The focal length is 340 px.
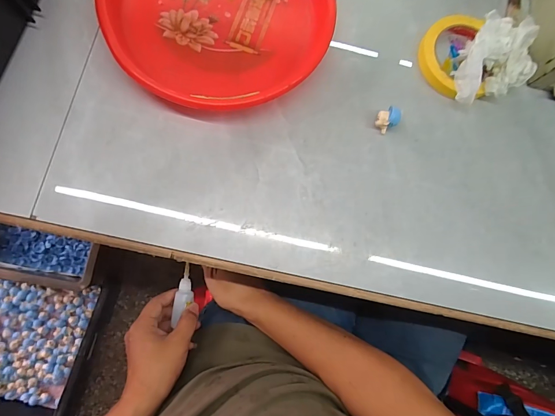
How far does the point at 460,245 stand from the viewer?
381 mm

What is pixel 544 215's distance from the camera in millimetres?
398

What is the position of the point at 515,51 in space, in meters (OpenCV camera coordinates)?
(0.271, -0.178, 0.383)

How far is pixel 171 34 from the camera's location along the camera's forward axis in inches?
15.08

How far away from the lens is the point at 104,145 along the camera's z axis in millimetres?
361

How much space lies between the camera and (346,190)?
376 millimetres

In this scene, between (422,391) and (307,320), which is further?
(307,320)

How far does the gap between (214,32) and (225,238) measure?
0.24m

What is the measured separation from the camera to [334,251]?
364mm

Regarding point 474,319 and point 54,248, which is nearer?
point 474,319

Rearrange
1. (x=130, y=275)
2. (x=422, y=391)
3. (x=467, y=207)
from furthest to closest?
1. (x=130, y=275)
2. (x=467, y=207)
3. (x=422, y=391)

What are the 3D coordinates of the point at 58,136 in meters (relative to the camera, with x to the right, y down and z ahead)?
(-0.232, -0.076, 0.355)

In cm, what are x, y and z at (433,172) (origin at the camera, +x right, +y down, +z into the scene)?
(18.2, -4.2, 39.2)

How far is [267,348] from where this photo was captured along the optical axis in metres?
0.44

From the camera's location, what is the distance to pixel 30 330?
944 mm

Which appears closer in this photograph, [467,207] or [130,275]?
[467,207]

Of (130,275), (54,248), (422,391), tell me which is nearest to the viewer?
(422,391)

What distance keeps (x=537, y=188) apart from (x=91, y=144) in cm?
51.4

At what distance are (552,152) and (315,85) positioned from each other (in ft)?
1.00

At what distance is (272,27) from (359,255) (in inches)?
11.20

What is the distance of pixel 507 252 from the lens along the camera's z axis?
384mm

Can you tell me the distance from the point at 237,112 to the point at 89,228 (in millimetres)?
199

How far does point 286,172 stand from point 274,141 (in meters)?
0.04
